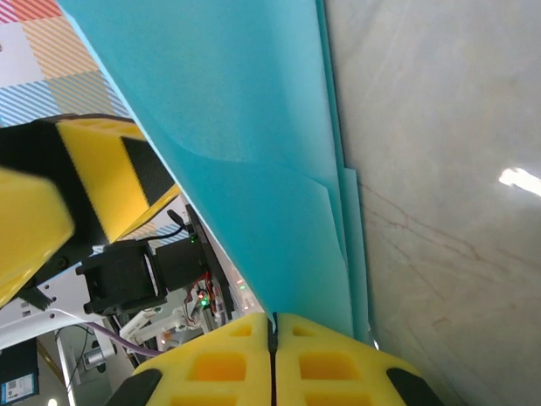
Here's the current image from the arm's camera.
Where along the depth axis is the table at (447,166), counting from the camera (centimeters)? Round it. 5
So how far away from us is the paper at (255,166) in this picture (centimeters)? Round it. 7
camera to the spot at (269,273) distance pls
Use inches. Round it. 3
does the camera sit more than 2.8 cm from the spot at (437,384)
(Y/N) Y
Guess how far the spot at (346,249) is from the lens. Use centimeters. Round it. 8
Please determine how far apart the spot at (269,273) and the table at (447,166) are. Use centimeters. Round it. 5
